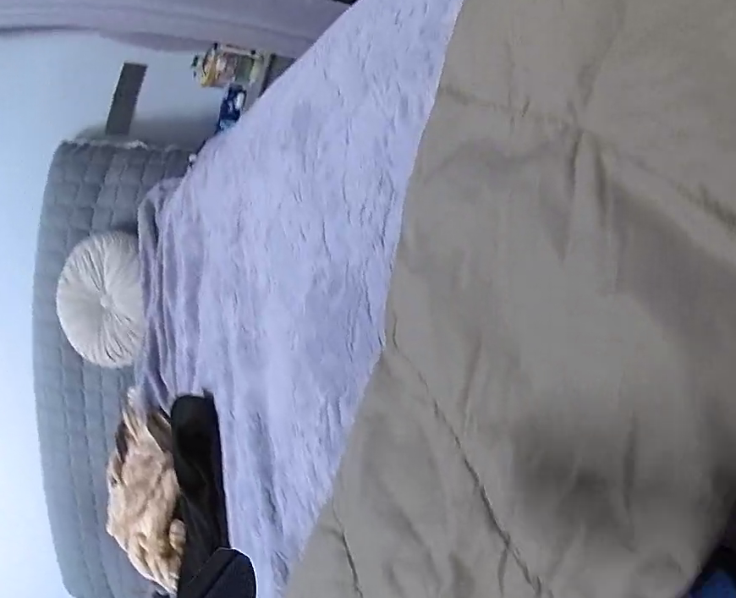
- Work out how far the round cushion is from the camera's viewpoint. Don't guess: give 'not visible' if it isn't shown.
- The distance between the lens and the round cushion is 136.0cm.
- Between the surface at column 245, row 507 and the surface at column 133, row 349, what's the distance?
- From the surface at column 245, row 507 to the surface at column 133, row 349 it is 104.5cm.
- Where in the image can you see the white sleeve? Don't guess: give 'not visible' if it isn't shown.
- not visible
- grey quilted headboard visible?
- yes
